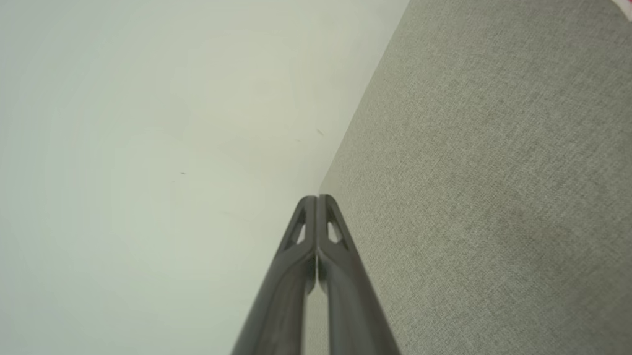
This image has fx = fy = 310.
[request] Pixel x=418, y=230 or pixel x=599, y=146, farther from camera?
[reply] pixel x=418, y=230
[request] which of pixel x=592, y=149 and pixel x=517, y=88 does the camera see from farther away
[reply] pixel x=517, y=88
[request] Order pixel x=510, y=255 and pixel x=619, y=224 by distance to the camera: which is closest?
[reply] pixel x=619, y=224
[request] Range to pixel x=422, y=306?
[reply] around 209 mm
